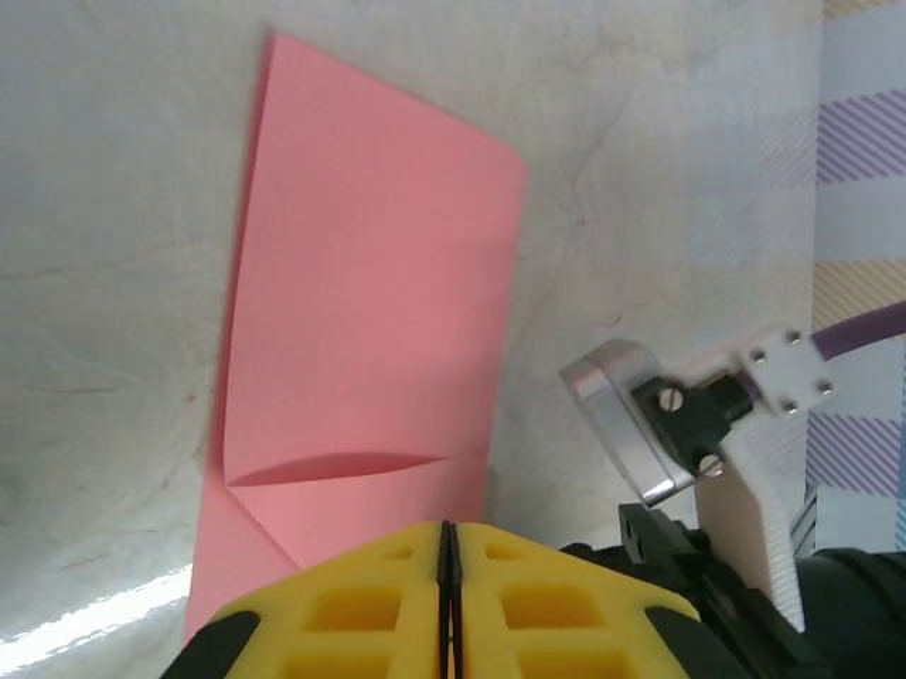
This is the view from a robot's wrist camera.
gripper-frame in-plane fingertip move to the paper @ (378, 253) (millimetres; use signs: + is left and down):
(19, -26)
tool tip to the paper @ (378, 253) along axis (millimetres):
82
